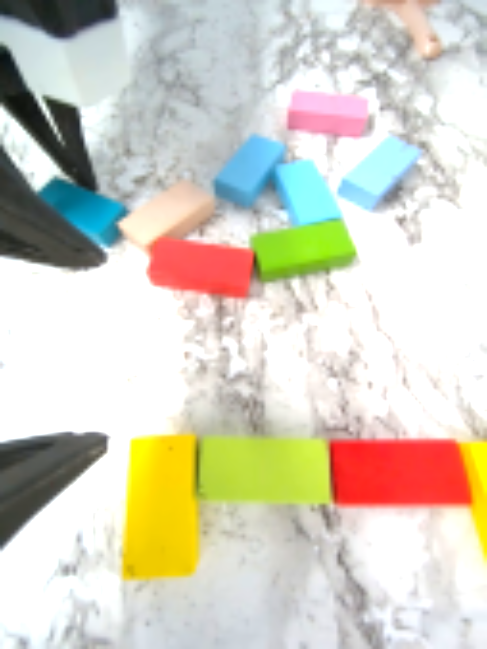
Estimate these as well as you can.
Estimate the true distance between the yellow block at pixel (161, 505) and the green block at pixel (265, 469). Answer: 1.9 in
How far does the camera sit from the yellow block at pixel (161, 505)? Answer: 4.9 in
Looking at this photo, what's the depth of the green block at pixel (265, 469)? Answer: 5.1 in
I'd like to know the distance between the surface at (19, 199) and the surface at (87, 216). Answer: 5.8 in
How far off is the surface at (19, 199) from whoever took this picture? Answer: 2.5 in
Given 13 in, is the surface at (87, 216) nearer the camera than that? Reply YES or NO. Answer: YES
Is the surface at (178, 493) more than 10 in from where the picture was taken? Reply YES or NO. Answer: NO
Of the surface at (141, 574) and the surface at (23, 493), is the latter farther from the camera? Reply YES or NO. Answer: NO
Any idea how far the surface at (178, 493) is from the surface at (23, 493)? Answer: 3.2 in
